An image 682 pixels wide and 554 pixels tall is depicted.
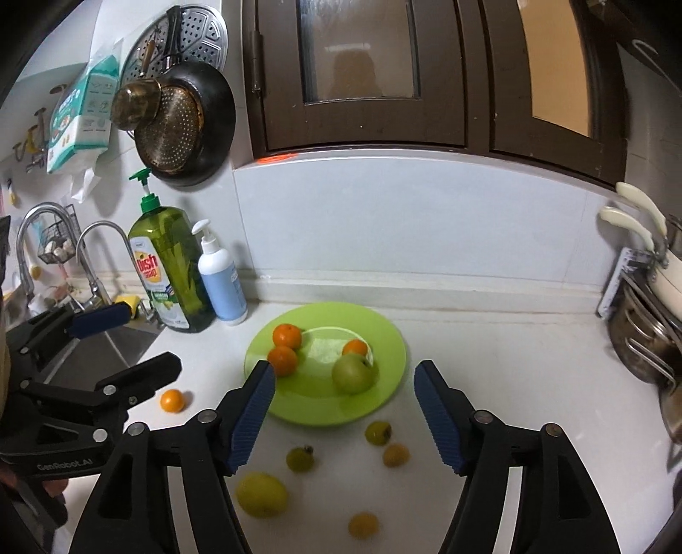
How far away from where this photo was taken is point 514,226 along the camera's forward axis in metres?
0.34

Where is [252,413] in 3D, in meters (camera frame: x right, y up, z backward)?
(-0.034, -0.044, -0.086)

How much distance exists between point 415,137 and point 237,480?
52.8 centimetres

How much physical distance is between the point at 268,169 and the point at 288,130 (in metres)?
0.09

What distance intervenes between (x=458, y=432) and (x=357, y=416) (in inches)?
8.72

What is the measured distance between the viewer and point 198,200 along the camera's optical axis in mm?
401

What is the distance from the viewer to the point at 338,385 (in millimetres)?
299

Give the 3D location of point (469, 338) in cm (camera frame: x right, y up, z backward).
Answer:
(19.5, -7.1, -37.6)

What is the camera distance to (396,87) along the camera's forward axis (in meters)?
0.33

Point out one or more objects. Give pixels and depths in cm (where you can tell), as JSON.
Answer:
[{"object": "white countertop", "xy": [490, 354], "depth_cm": 34.5}, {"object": "steel sink", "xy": [98, 350]}, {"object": "dark brown wooden cabinet", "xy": [362, 77], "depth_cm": 32.3}]

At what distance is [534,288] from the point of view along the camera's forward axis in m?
0.39

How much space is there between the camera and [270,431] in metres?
0.27

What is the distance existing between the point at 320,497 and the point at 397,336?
0.24 meters

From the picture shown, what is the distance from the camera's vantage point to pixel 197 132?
288 mm

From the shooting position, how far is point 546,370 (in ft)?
0.98

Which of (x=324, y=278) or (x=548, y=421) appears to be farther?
(x=324, y=278)

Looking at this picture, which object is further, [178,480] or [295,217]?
[295,217]

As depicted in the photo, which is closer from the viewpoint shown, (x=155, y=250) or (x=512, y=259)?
(x=155, y=250)
